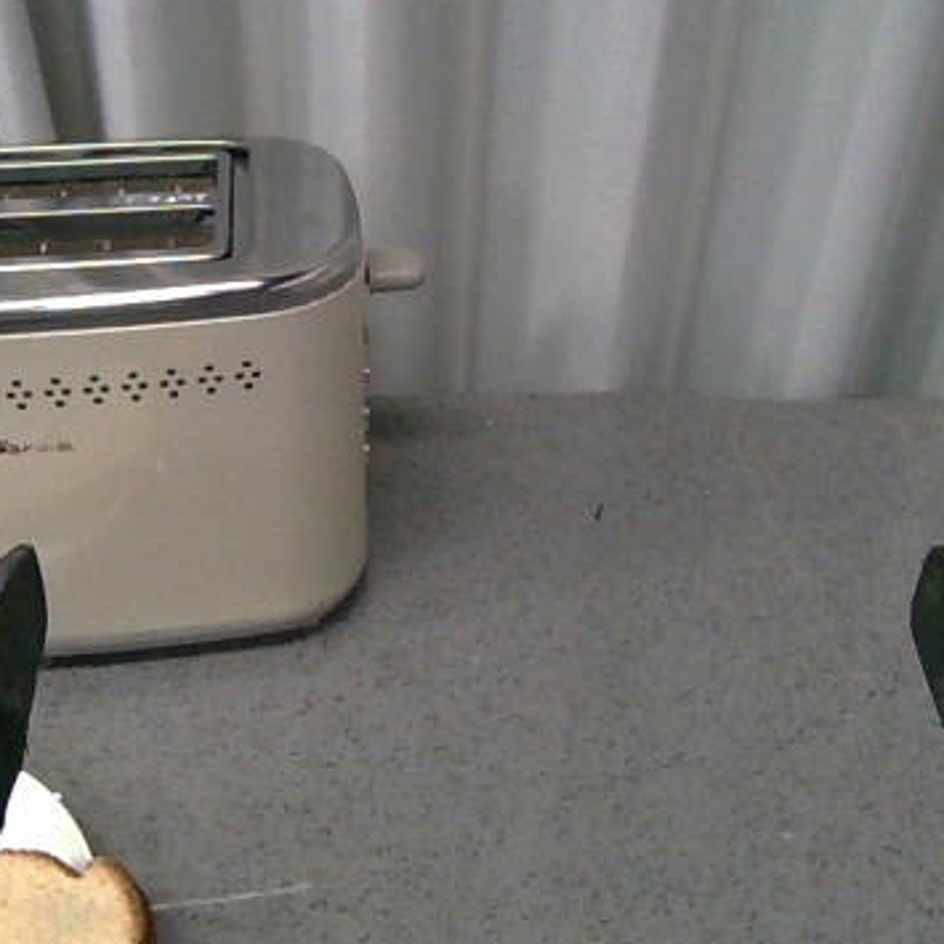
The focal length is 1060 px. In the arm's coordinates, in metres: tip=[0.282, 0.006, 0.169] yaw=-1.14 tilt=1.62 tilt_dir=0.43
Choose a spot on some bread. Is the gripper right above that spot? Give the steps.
Bread: pixel (41, 910)
Spot straight below the gripper: below the picture
Error right in the picture ≈ -0.120 m
Error up in the picture ≈ 0.130 m
Picture right, in the arm's axes = (cos(yaw), sin(yaw)) = (cos(-1.14), sin(-1.14)) = (0.418, -0.909)
Picture up, in the arm's axes = (-sin(yaw), cos(yaw)) = (0.909, 0.418)
Move = error right * picture right + error up * picture up = -0.120 * (0.418, -0.909) + 0.130 * (0.909, 0.418) = (0.068, 0.163) m
Target = tip + move = (0.282, 0.006) + (0.068, 0.163) = (0.350, 0.169) m
Distance to move = sqrt(0.068^2 + 0.163^2) = 0.177 m
Lined up (within 0.02 m)? 0.177 >= 0.02, so no
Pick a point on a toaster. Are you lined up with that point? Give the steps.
Toaster: pixel (83, 352)
Spot straight below the gripper: below the picture
Error right in the picture ≈ -0.112 m
Error up in the picture ≈ 0.241 m
Picture right, in the arm's axes = (cos(yaw), sin(yaw)) = (cos(-1.14), sin(-1.14)) = (0.418, -0.909)
Picture up, in the arm's axes = (-sin(yaw), cos(yaw)) = (0.909, 0.418)
Move = error right * picture right + error up * picture up = -0.112 * (0.418, -0.909) + 0.241 * (0.909, 0.418) = (0.172, 0.203) m
Target = tip + move = (0.282, 0.006) + (0.172, 0.203) = (0.454, 0.209) m
Distance to move = sqrt(0.172^2 + 0.203^2) = 0.266 m
Lined up (within 0.02 m)? 0.266 >= 0.02, so no
